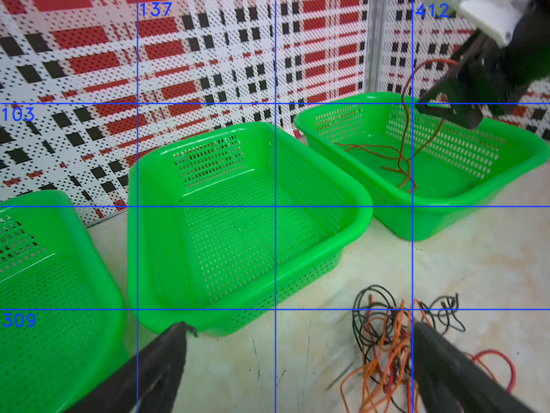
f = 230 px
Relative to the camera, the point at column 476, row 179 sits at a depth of 38.1 cm.
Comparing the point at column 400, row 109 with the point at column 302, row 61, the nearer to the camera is the point at column 400, row 109.
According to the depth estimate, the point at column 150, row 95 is 48.8 cm from the camera.
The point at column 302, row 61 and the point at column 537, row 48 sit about 51.5 cm from each other.
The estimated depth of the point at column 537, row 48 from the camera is 17.8 cm.
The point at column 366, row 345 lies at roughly 23.4 cm from the camera.
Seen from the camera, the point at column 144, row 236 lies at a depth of 28.6 cm.
